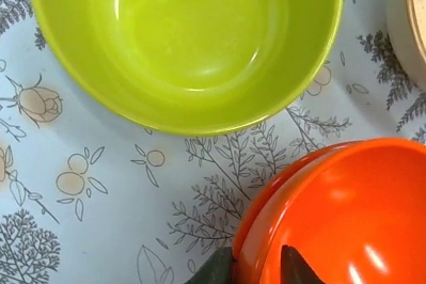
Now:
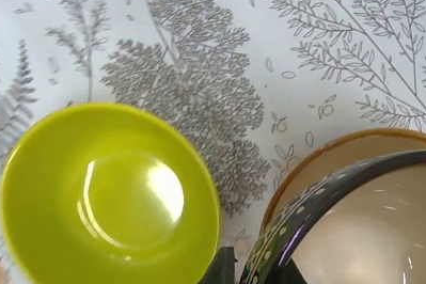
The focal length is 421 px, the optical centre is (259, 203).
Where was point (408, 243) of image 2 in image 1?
out of view
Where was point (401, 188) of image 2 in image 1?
out of view
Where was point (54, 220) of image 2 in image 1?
[91, 34]
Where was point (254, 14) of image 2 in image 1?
out of view
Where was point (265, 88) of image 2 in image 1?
out of view
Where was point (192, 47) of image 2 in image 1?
out of view
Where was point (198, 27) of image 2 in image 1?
out of view
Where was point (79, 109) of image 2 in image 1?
out of view
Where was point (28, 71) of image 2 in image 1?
out of view
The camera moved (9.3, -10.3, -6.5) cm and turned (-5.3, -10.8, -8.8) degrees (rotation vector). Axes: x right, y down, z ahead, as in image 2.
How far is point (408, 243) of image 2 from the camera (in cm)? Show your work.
Same point in image 1: out of view, so can't triangulate
Depth ≈ 16.4 cm
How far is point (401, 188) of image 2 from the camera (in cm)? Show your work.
Same point in image 1: out of view, so can't triangulate
Depth ≈ 14.6 cm
